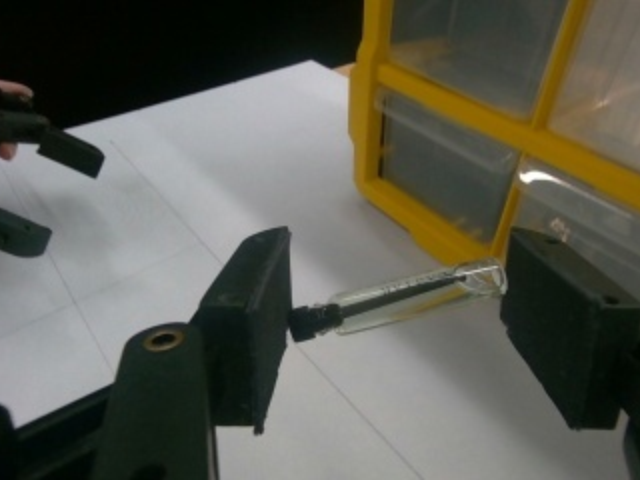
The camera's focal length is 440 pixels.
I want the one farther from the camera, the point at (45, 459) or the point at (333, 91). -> Of the two, the point at (45, 459) and the point at (333, 91), the farther is the point at (333, 91).
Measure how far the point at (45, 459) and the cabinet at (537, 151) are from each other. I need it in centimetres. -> The Euclidean distance from the point at (45, 459) to the cabinet at (537, 151) measures 23.4 centimeters.
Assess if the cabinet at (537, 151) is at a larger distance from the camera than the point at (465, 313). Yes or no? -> No.
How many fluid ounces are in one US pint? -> 16 fluid ounces
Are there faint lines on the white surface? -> Yes, there are faint lines running across the white surface.
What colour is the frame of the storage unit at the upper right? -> Yellow
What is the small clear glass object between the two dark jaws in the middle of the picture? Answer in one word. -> Vial
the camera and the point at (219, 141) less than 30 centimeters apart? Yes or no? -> No.
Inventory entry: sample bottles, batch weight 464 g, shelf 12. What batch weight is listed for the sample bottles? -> The listed batch weight is 464 g.
